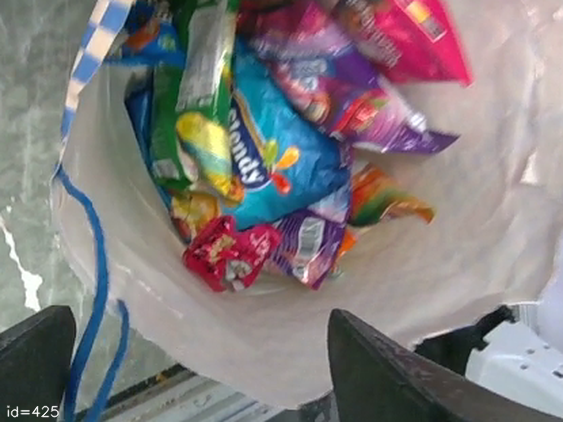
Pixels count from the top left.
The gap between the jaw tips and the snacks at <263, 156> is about twenty-five centimetres.
